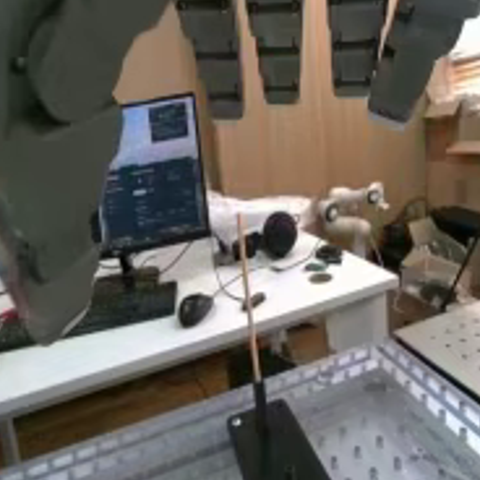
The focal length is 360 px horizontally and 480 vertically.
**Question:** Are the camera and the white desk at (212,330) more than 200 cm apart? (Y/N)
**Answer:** N

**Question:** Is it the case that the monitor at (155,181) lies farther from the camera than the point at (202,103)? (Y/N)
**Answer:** N

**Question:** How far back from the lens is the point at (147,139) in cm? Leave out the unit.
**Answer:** 101.9

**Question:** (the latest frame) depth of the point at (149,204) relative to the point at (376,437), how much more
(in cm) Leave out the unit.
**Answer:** 67.3

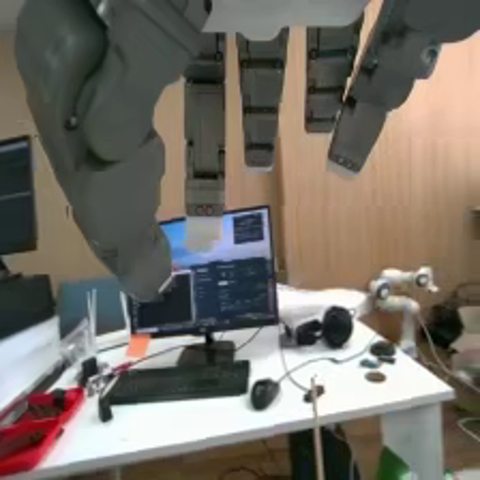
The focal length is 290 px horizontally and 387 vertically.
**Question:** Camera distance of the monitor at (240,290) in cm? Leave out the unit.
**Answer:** 105.3

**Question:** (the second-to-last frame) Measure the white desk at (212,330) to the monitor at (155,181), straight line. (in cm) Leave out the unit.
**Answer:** 42.5

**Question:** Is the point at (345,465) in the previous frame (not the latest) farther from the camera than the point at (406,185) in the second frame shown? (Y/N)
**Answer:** N

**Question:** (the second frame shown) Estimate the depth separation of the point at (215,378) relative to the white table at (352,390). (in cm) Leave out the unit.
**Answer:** 11.9

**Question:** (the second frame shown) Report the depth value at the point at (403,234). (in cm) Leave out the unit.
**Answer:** 279.9

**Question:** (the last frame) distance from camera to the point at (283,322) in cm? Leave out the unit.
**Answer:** 112.0

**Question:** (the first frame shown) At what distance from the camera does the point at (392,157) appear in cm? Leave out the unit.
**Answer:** 312.9

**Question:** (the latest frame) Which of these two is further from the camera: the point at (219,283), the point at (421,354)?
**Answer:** point at (421,354)

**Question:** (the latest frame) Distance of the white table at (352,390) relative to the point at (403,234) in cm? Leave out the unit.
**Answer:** 239.6

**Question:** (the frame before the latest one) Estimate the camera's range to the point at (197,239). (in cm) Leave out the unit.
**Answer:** 104.0

